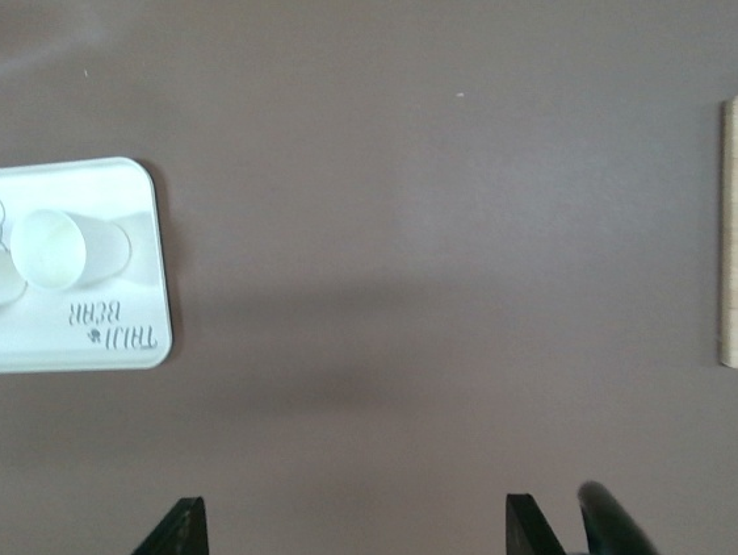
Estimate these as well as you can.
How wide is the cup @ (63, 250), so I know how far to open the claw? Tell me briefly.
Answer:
About 7 cm, judging by the image.
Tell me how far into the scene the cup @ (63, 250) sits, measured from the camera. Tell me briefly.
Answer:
The camera is 48 cm from the cup @ (63, 250).
